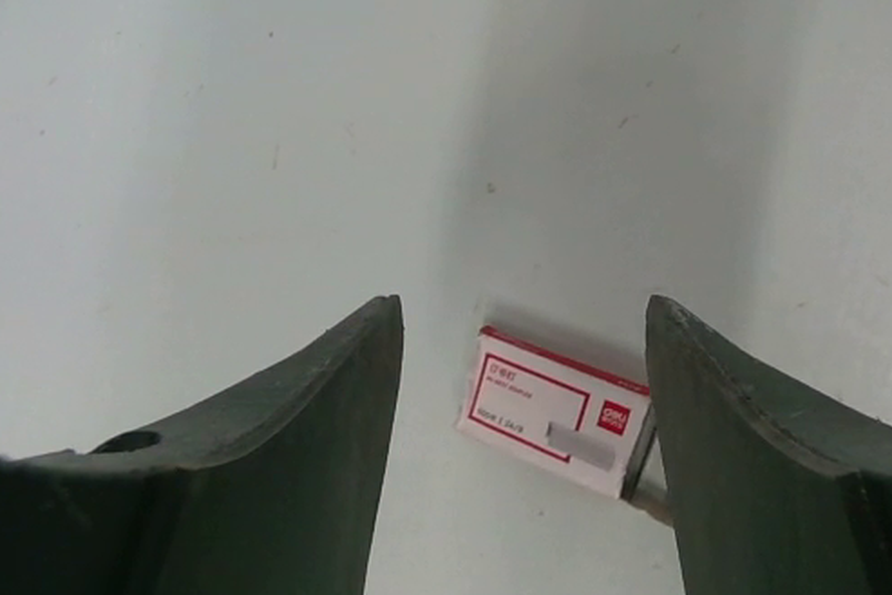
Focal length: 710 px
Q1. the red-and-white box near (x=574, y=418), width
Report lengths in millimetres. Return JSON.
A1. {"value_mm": 40}

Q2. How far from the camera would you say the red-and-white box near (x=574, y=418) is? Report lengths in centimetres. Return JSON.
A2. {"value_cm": 24.8}

